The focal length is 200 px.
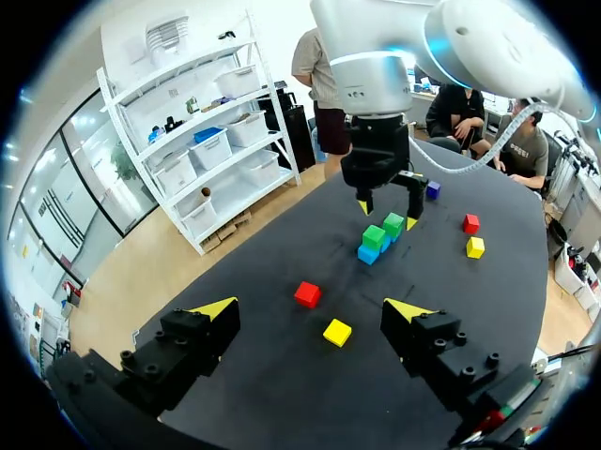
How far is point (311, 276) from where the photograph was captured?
14.20 inches

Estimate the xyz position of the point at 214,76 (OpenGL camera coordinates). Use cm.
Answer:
(-85.0, 137.1, -121.8)

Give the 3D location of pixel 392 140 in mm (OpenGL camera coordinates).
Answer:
(93, 101, -194)

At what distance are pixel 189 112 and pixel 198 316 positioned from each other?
5.194ft

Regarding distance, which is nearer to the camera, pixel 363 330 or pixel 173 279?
pixel 363 330

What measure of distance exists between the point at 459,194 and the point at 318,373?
0.536 metres

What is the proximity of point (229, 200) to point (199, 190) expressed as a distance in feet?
1.017

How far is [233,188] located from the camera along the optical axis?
178.8 centimetres

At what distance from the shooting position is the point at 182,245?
5.419ft

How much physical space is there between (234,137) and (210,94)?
556 mm

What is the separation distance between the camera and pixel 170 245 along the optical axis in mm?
1693

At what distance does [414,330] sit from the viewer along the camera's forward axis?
71 millimetres

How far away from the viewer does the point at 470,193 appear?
41.4cm

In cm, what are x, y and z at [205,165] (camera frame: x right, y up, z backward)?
(-75.7, 46.4, -124.0)

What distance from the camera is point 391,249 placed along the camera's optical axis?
1.186ft

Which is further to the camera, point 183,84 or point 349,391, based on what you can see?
point 183,84

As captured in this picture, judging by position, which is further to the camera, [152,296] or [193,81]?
[152,296]

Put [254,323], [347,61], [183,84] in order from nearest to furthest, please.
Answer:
1. [347,61]
2. [254,323]
3. [183,84]

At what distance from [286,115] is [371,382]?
192.2 cm

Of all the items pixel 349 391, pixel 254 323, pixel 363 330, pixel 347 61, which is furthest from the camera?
pixel 254 323

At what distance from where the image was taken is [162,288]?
1.332 meters

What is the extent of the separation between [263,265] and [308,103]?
231.3cm

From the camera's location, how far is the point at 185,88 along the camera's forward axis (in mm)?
1117
